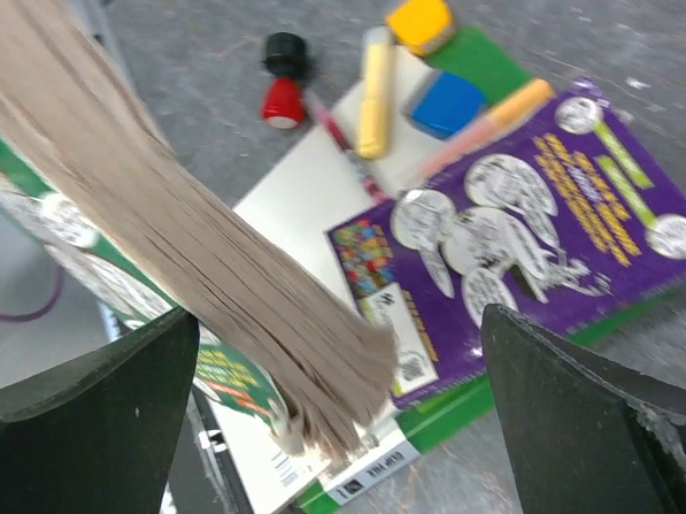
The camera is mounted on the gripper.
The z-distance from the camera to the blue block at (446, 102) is 14.1 inches.
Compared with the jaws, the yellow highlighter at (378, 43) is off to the right.
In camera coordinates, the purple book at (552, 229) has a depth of 11.3 inches.
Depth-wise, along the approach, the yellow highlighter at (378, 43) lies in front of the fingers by 12.4 inches.
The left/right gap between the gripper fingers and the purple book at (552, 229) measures 4.8 inches right.
